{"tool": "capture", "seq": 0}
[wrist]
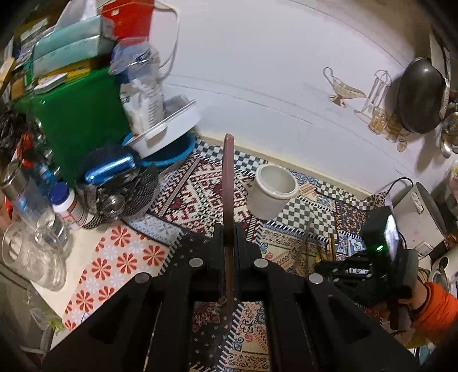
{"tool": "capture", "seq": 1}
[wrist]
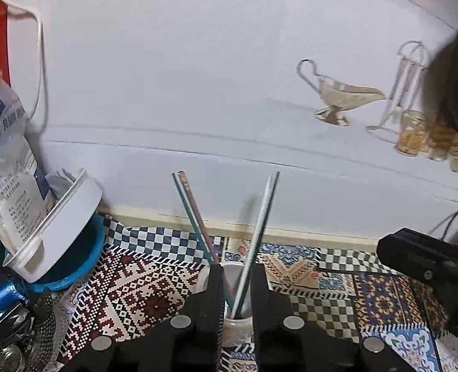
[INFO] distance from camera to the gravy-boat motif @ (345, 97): 311 mm
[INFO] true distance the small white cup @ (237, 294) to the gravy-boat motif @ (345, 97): 292 mm
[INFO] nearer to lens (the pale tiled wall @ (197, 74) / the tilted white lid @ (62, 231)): the tilted white lid
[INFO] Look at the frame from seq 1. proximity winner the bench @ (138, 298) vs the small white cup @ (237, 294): the small white cup
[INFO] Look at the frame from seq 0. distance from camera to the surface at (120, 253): 255 mm
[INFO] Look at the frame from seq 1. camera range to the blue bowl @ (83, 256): 335 mm
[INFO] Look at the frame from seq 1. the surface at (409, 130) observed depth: 324 mm
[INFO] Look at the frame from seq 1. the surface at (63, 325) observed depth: 282 mm
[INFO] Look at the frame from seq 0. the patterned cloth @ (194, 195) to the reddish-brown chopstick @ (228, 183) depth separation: 282 mm
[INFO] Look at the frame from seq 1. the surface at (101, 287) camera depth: 352 mm
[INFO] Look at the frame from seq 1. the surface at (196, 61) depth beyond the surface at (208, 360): 234 mm
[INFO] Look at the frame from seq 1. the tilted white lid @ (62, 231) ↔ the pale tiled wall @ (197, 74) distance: 250 mm
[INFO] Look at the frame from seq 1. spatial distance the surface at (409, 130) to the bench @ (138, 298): 489 mm
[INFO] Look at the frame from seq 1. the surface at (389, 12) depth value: 230 mm
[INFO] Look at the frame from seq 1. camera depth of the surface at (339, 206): 416 mm
